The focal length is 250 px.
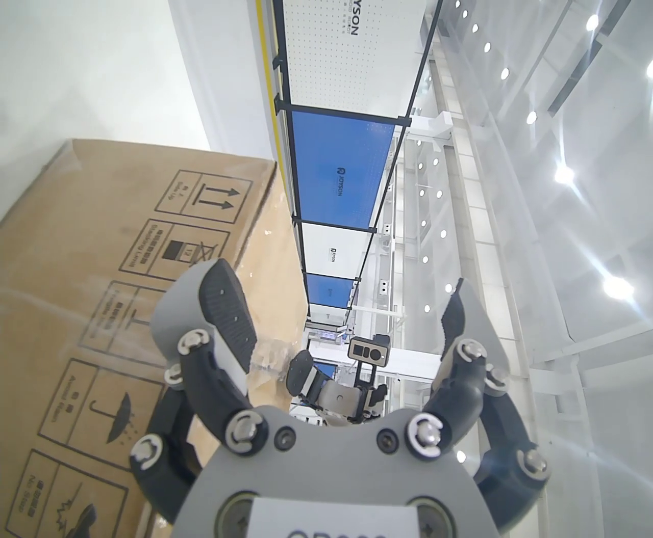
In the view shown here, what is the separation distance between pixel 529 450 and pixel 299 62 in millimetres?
2447

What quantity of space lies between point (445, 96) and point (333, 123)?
7.61 meters

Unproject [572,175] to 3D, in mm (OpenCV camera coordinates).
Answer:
(4774, -1885, 4500)

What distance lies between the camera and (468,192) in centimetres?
678.0

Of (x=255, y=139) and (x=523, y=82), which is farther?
(x=523, y=82)

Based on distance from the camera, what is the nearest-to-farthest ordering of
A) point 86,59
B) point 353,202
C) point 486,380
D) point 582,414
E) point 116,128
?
point 486,380 < point 86,59 < point 116,128 < point 353,202 < point 582,414

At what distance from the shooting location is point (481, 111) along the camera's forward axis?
7.01 meters

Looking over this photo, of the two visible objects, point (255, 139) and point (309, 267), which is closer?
point (255, 139)

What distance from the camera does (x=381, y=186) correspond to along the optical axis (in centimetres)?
269.5

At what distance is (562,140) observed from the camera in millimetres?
4735

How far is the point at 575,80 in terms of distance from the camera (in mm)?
4307

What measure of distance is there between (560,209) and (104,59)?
6.80 meters

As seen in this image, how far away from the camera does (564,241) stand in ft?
15.34

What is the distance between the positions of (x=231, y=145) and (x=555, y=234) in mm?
6297

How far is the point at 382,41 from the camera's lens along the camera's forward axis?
5.355 ft

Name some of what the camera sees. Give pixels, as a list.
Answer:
- box [102,255]

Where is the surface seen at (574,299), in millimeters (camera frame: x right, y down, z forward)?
(4634, 577, 4390)

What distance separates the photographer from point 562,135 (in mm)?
4725
